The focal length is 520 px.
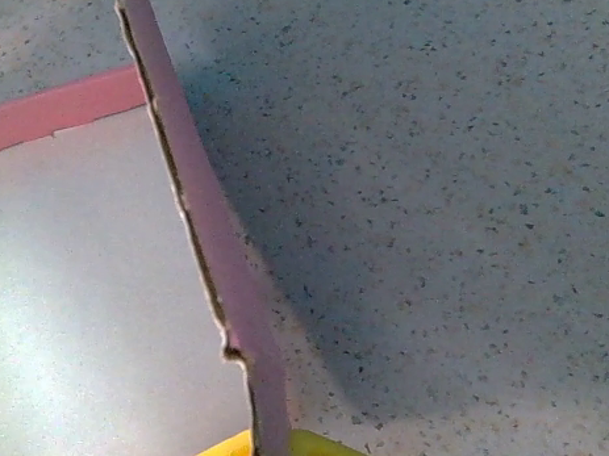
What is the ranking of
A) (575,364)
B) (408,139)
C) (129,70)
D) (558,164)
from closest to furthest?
(575,364), (558,164), (408,139), (129,70)

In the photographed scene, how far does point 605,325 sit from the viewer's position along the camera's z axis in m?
0.202

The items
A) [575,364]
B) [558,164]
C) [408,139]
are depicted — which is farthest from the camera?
[408,139]

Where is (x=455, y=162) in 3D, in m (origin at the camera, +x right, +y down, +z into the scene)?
(0.067, -0.029, 0.237)

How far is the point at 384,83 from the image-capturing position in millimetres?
258

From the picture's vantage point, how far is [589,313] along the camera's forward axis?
8.06 inches

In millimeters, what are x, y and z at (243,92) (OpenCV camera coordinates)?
(-32, -72, 278)

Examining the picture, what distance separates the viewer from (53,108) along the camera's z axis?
0.905 feet

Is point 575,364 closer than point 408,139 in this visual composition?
Yes

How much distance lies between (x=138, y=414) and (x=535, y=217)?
0.649ft

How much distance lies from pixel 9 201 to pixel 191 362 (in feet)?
0.475

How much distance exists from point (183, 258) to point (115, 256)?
3.8 cm

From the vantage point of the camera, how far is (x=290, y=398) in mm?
220

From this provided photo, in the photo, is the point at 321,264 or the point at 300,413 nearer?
the point at 300,413

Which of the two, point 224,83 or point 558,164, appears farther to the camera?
point 224,83

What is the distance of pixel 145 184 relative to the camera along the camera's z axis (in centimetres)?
27.1

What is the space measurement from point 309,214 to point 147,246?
8.5 cm

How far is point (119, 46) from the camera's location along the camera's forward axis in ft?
1.021

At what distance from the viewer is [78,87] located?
0.879 ft

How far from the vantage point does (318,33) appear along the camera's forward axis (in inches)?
10.91

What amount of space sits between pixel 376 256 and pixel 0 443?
0.677 feet

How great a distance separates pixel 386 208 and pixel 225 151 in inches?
3.51

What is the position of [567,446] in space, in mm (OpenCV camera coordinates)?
(99, 82, 192)
